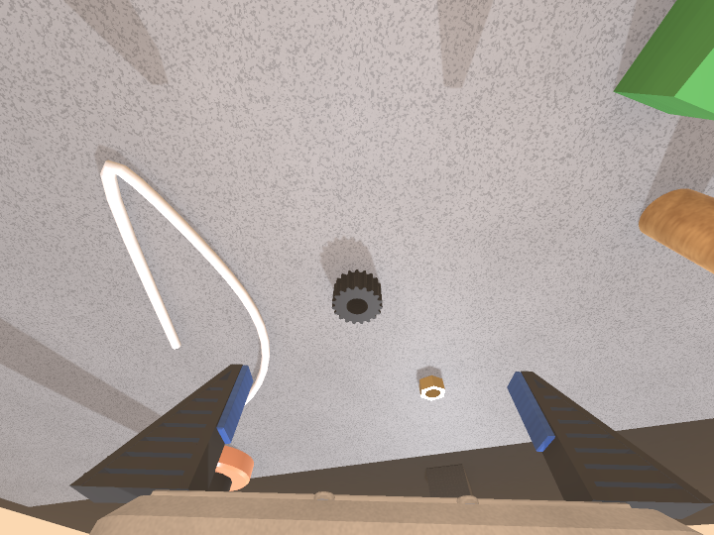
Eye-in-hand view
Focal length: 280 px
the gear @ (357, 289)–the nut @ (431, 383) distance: 125 mm
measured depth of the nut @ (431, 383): 230 mm
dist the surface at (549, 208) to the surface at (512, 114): 56 mm
